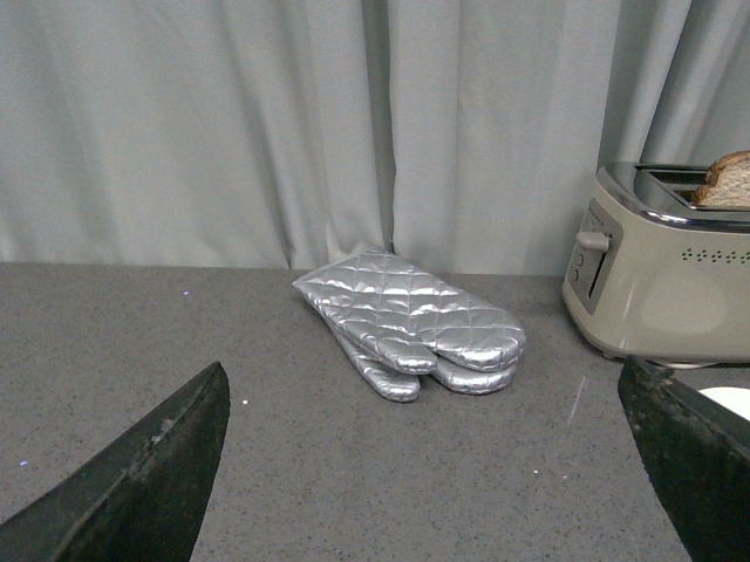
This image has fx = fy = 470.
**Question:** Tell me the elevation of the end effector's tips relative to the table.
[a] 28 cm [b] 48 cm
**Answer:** [a] 28 cm

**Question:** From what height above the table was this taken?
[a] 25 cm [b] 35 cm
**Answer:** [b] 35 cm

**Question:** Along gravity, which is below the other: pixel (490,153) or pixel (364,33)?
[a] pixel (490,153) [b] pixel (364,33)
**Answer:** [a] pixel (490,153)

